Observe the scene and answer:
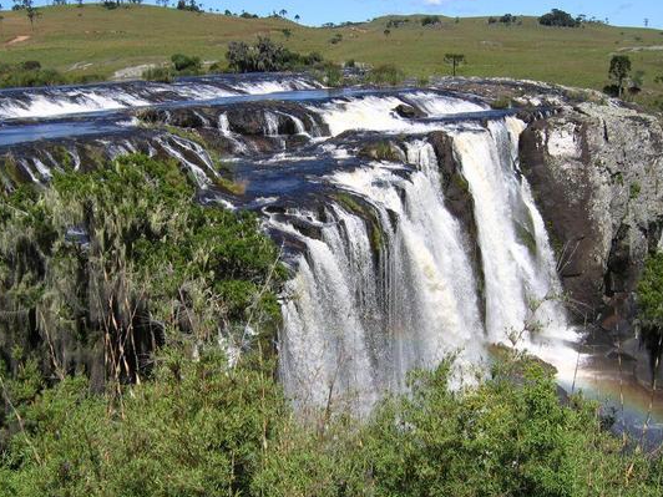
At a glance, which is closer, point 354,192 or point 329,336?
point 329,336

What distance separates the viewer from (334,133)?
34.9 meters

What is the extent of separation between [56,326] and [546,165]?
24.7 m

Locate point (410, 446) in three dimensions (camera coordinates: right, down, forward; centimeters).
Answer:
(80, 201, 752)

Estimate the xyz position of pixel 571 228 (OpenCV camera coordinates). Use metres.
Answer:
(10.11, -0.84, 31.53)

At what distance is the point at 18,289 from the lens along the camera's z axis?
12.3m

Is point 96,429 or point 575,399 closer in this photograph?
point 96,429

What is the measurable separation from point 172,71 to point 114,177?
5356 cm

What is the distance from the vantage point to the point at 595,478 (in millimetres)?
7729

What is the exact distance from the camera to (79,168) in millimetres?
22543

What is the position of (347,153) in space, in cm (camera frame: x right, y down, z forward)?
(60, -367, 2891)

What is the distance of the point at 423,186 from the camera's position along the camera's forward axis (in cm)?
2620

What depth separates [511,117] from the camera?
115 feet

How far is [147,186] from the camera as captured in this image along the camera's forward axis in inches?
587

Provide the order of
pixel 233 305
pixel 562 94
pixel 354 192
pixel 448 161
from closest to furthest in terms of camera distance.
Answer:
pixel 233 305
pixel 354 192
pixel 448 161
pixel 562 94

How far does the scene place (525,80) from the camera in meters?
60.4

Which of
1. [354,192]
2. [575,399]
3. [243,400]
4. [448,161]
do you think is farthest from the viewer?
[448,161]

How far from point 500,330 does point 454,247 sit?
387 cm

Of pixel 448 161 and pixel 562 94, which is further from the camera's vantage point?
pixel 562 94

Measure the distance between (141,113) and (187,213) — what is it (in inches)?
785

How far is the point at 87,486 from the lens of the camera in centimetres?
748

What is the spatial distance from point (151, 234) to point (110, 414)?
5845mm

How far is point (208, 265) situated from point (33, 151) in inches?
453
